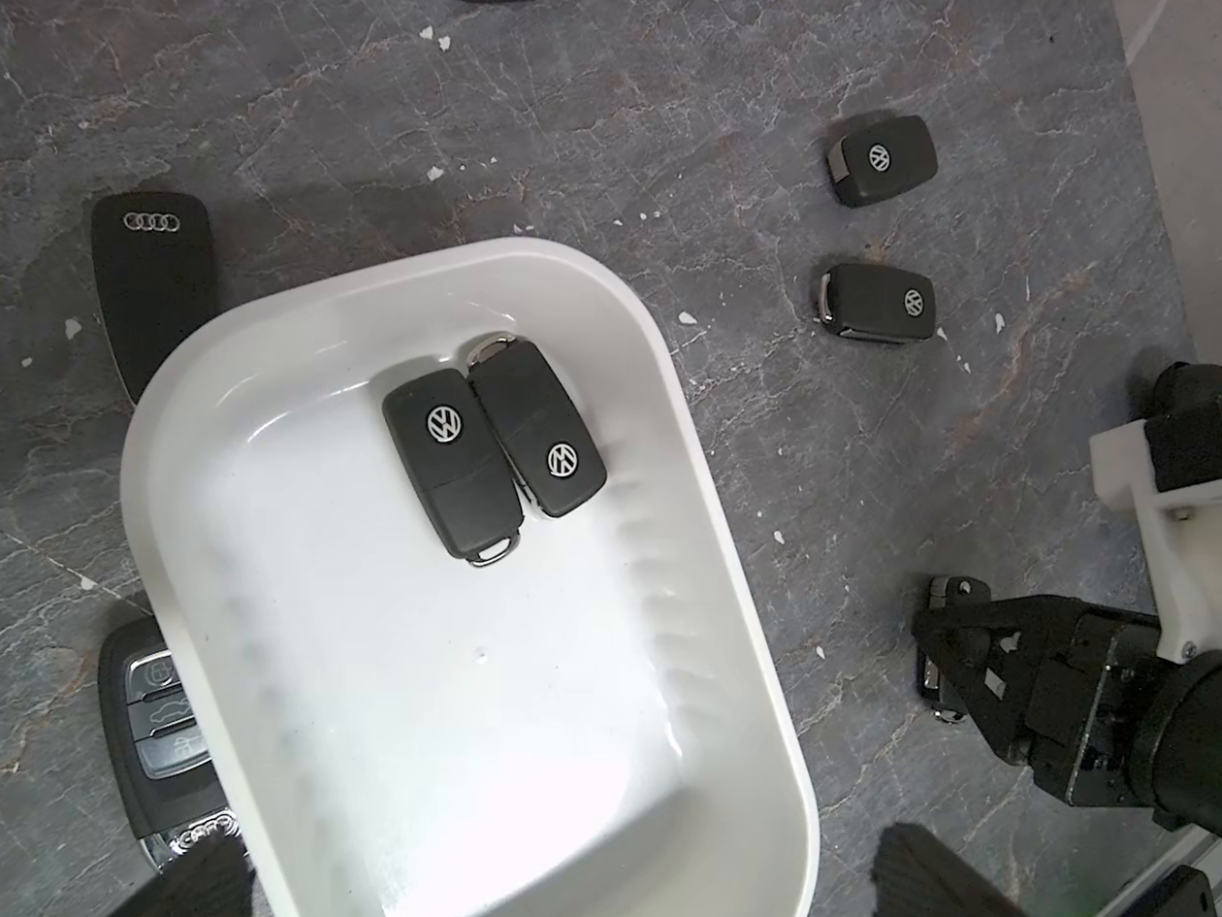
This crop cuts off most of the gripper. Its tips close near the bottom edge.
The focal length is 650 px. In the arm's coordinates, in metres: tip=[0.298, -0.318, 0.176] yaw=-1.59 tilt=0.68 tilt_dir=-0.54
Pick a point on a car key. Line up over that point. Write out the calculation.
Car key: pixel (539, 427)
Going straight down, the gripper lands at: (404, 698)
Error right in the picture ≈ 0.046 m
Error up in the picture ≈ 0.095 m
Picture right, in the arm's axes = (cos(yaw), sin(yaw)) = (cos(-1.59), sin(-1.59)) = (-0.019, -1.000)
Picture up, in the arm's axes = (-sin(yaw), cos(yaw)) = (1.000, -0.019)
Move = error right × picture right + error up × picture up = 0.046 × (-0.019, -1.000) + 0.095 × (1.000, -0.019) = (0.094, -0.048) m
New position = tip + move = (0.298, -0.318) + (0.094, -0.048) = (0.392, -0.366) m
Distance to move = √(0.094² + (-0.048)²) = 0.106 m
Lined up to begin with (within 0.02 m)? 0.106 ≥ 0.02, so no
